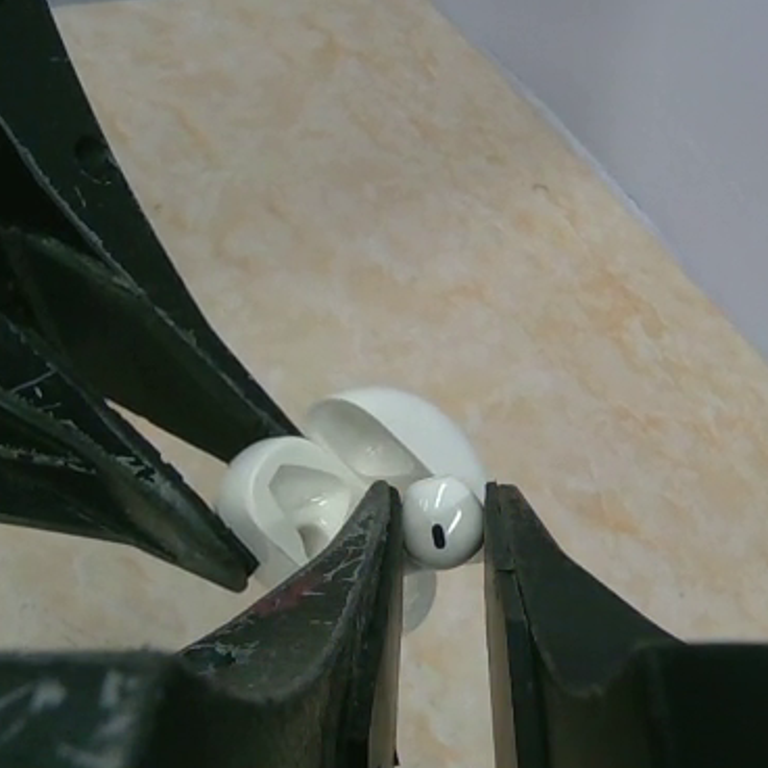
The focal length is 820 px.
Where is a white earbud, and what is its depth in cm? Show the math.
Position in the image: (443, 512)
Opposite edges: (438, 476), (445, 568)
Span in pixels = sqrt((445 - 438)^2 + (568 - 476)^2) = 92 px
Real span ≈ 1.5 cm
Depth = focal length * real span / span in pixels = 820 * 1.5 / 92 = 13.4 cm
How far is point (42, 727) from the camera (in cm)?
3.1
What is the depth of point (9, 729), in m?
0.031
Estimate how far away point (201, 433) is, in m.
0.181
